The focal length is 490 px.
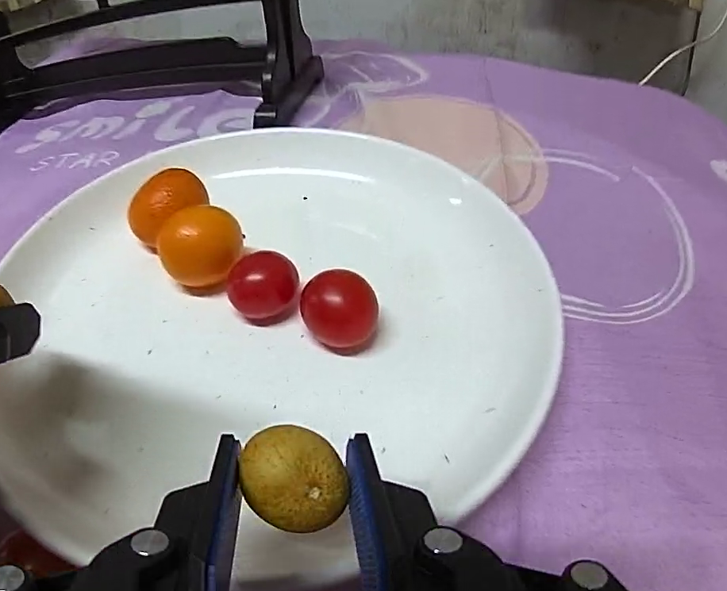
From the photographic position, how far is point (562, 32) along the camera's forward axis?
0.814m

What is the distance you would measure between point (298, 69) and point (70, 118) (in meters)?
0.233

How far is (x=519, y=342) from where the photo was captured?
17.9 cm

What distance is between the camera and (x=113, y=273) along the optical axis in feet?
0.747

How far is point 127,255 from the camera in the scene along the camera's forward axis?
0.239 m

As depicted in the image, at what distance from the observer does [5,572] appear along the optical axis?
0.052m

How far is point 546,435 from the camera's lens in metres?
0.170

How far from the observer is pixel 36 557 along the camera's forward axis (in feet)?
0.355

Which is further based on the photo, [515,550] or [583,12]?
[583,12]

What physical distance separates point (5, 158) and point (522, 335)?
438mm

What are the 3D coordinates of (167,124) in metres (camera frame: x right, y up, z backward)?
(-0.152, 0.139, -0.351)

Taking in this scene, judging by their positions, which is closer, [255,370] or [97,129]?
[255,370]

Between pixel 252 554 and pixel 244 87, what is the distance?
0.388 m

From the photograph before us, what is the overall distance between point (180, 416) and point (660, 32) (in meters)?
1.057

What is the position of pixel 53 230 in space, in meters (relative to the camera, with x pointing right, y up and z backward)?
(-0.163, 0.037, -0.221)

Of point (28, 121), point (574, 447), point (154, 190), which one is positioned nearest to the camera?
point (574, 447)

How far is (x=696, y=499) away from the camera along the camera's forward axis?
5.63 inches

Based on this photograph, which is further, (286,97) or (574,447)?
(286,97)

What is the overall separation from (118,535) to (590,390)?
0.183m

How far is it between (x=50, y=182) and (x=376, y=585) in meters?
0.349

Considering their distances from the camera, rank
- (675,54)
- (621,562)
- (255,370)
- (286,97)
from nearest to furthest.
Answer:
(621,562) → (255,370) → (286,97) → (675,54)

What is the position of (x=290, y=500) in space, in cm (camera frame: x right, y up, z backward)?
(-1.4, -4.2, -9.3)

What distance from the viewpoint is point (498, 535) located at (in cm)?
14.5
